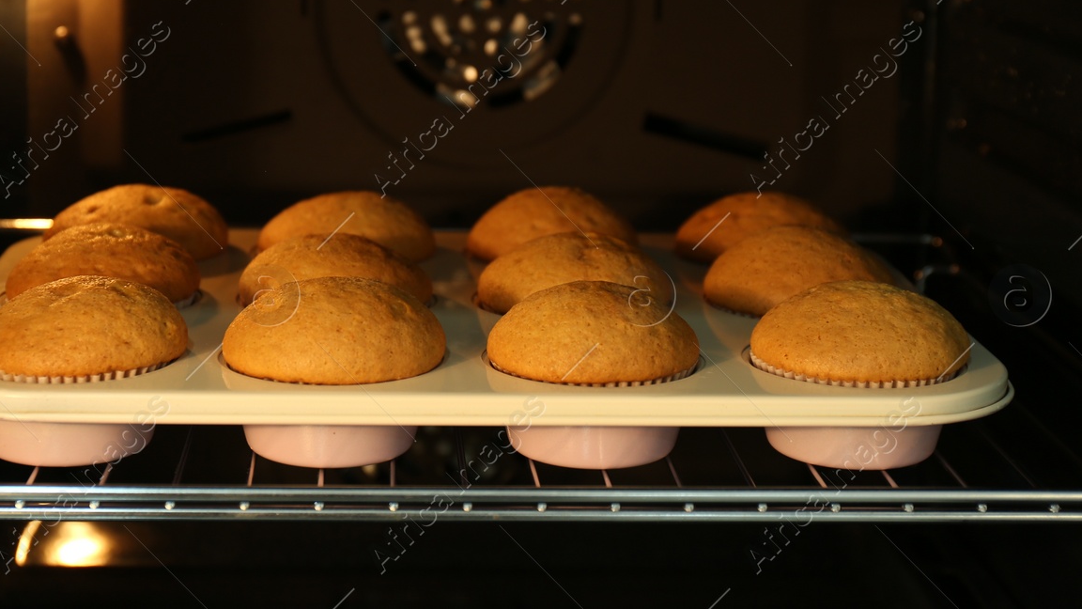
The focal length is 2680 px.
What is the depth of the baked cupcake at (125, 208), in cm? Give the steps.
Edge pixels: (56, 216), (228, 239)
Actual size: about 6.3 cm
Size in the image = sqrt((228 - 56)^2 + (239 - 216)^2) = 174 px
Depth = focal length * actual size / size in the image = 2680 * 6.3 / 174 = 97.0 cm
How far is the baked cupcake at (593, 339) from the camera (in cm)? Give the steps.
Edge pixels: (488, 336), (697, 336)
Actual size: about 6.8 cm
Size in the image = 697 - 488 = 209 px
Depth = focal length * actual size / size in the image = 2680 * 6.8 / 209 = 87.2 cm
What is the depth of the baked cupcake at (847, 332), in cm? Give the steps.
Edge pixels: (752, 331), (970, 338)
Actual size: about 7.1 cm
Size in the image = sqrt((970 - 752)^2 + (338 - 331)^2) = 218 px
Depth = focal length * actual size / size in the image = 2680 * 7.1 / 218 = 87.3 cm
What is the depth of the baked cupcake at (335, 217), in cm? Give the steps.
Edge pixels: (261, 229), (435, 242)
Actual size: about 6.4 cm
Size in the image = sqrt((435 - 261)^2 + (242 - 229)^2) = 174 px
Depth = focal length * actual size / size in the image = 2680 * 6.4 / 174 = 98.6 cm
